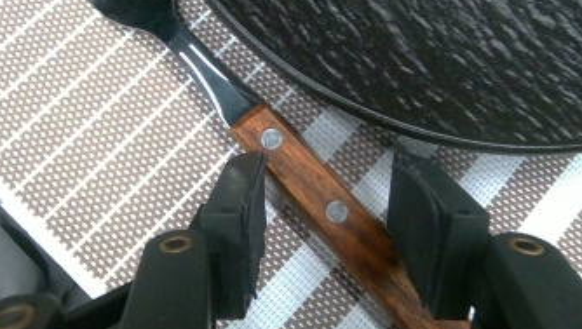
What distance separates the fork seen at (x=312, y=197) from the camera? 10.1 cm from the camera.
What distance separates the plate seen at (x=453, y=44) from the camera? 11.1 cm from the camera.
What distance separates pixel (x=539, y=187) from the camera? 11.9 cm from the camera.
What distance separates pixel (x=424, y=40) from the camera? 11.0 cm from the camera.
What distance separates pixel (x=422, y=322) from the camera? 8.7 cm from the camera.
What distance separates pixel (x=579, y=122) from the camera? 10.0 cm from the camera.
